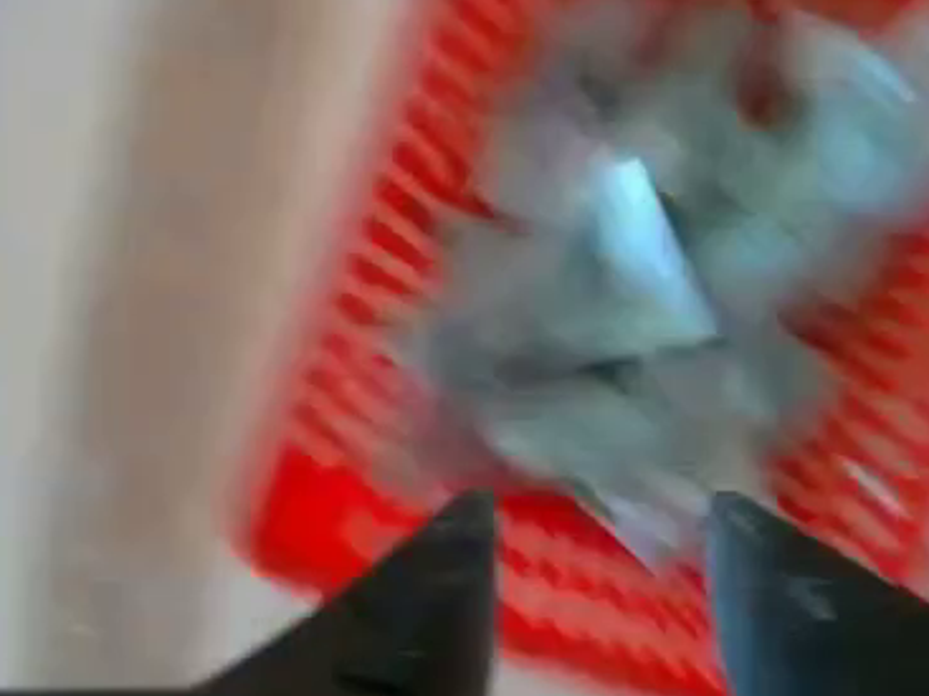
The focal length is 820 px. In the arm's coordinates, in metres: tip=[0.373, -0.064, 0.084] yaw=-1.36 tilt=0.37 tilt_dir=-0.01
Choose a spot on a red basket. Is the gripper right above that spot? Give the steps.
Red basket: pixel (611, 641)
Where the gripper would land: (566, 490)
Offset right in the picture ≈ 0.007 m
Offset up in the picture ≈ -0.026 m
Picture right, in the arm's axes = (cos(yaw), sin(yaw)) = (cos(-1.36), sin(-1.36)) = (0.209, -0.978)
Picture up, in the arm's axes = (-sin(yaw), cos(yaw)) = (0.978, 0.209)
Move = offset right × picture right + offset up × picture up = 0.007 × (0.209, -0.978) + (-0.026) × (0.978, 0.209) = (-0.024, -0.012) m
Goal = tip + move = (0.373, -0.064) + (-0.024, -0.012) = (0.349, -0.076) m
Length of the move = √((-0.024)² + (-0.012)²) = 0.027 m
Lined up (within 0.02 m)? 0.027 ≥ 0.02, so no
